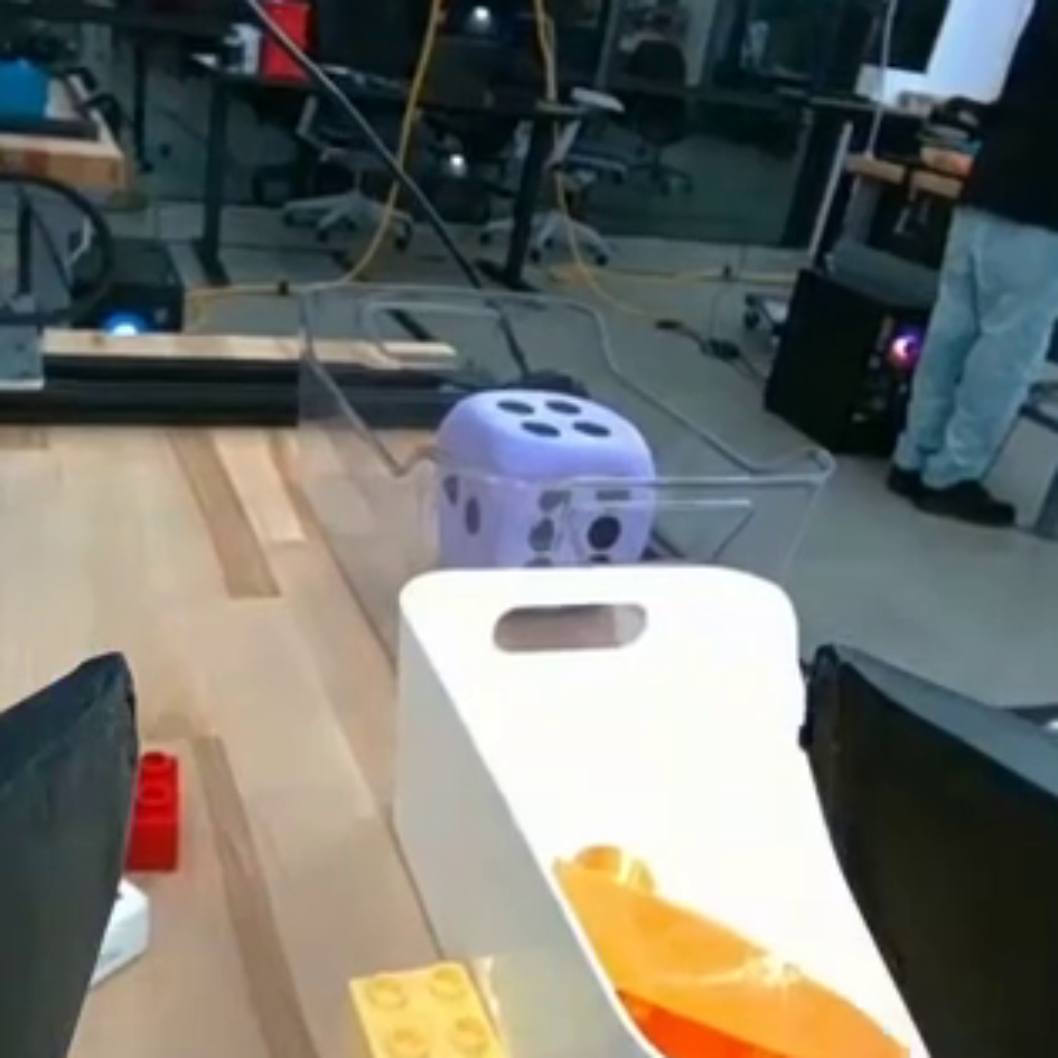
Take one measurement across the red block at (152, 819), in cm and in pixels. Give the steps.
Actual size ≈ 3.6 cm
Edge pixels: (152, 754), (152, 871)
Apparent size = 871 − 754 = 117 px
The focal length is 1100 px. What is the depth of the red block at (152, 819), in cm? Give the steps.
Distance from the camera = focal length × actual size ÷ apparent size = 1100 × 3.6 ÷ 117 = 33.8 cm
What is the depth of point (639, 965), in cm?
27.4
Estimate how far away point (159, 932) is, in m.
0.309
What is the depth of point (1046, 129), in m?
2.519
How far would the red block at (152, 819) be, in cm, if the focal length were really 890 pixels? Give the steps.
Distance from the camera = focal length × actual size ÷ apparent size = 890 × 3.6 ÷ 117 = 27.4 cm
